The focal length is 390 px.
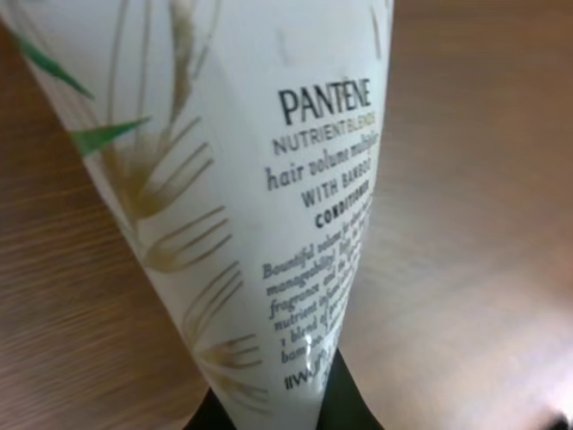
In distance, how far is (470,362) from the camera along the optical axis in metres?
0.252

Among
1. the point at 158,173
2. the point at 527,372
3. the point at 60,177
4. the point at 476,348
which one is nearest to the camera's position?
the point at 158,173

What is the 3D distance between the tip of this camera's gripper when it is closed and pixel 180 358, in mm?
52

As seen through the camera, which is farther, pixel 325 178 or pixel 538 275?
pixel 538 275

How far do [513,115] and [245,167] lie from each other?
15.2cm

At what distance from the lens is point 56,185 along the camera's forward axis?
0.090 meters

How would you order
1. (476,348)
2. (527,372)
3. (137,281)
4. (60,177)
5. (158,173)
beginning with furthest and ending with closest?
(527,372)
(476,348)
(137,281)
(60,177)
(158,173)

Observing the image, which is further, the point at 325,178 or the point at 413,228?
the point at 413,228

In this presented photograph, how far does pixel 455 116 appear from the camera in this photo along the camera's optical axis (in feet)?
0.482

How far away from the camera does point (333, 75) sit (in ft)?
0.211

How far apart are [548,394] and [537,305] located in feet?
0.611

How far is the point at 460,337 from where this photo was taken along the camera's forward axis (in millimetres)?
229

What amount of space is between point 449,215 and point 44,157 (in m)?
0.153

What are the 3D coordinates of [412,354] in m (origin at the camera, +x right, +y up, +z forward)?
(0.068, -0.075, 0.208)

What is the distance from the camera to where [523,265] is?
0.230 meters

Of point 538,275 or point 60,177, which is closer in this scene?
point 60,177

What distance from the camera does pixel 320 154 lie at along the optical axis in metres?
0.065

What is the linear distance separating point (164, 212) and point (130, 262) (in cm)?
5.5

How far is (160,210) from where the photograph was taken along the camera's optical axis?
60mm

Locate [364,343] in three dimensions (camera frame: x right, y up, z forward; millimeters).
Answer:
(37, -60, 181)

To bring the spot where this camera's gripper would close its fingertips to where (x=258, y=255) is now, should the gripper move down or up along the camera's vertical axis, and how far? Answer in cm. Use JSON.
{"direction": "up", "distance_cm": 2.7}

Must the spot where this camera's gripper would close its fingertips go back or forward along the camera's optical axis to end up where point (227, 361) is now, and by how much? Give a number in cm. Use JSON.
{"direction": "back", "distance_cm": 2.8}

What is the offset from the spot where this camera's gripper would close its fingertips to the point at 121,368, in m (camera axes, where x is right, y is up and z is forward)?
(-0.051, -0.014, 0.025)

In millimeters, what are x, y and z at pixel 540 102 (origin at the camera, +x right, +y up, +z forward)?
(113, 50, 170)

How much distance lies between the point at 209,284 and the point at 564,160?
8.44 inches

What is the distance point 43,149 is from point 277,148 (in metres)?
0.059

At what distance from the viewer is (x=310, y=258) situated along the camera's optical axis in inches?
2.64
